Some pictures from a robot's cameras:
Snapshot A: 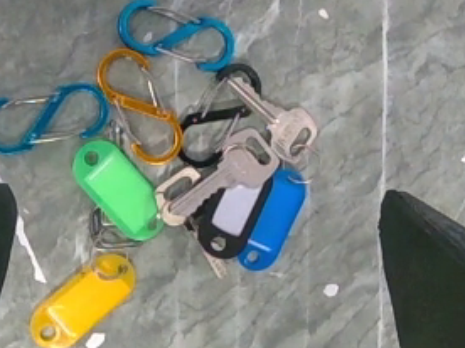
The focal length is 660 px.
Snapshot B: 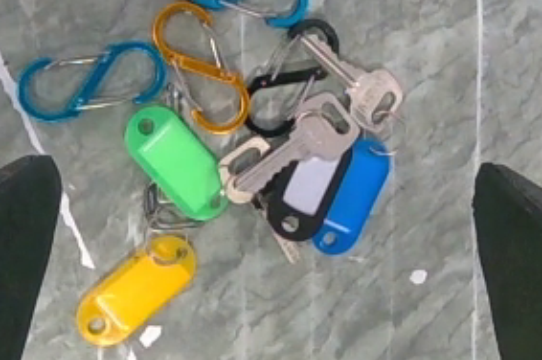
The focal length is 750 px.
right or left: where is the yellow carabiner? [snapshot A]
left
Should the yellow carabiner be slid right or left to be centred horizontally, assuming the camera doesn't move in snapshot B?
right
